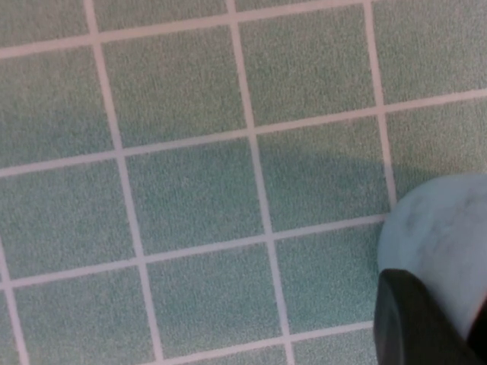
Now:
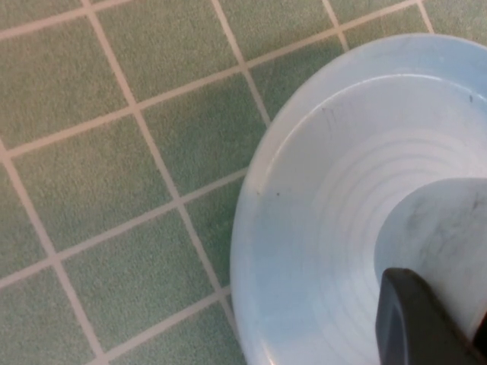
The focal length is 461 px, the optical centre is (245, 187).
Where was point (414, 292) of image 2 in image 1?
on the gripper
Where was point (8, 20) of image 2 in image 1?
out of view
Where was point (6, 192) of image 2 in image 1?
out of view
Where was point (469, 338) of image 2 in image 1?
on the gripper
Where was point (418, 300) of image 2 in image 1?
on the gripper
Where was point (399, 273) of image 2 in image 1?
on the gripper
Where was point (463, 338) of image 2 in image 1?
on the gripper
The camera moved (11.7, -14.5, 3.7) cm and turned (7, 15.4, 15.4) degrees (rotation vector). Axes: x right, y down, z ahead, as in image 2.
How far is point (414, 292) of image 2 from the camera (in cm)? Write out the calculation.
Match in image 1: it moves with the camera, so can't triangulate
Depth ≈ 10.0 cm
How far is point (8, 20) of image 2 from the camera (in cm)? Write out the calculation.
Match in image 1: out of view, so can't triangulate
Depth ≈ 18.8 cm
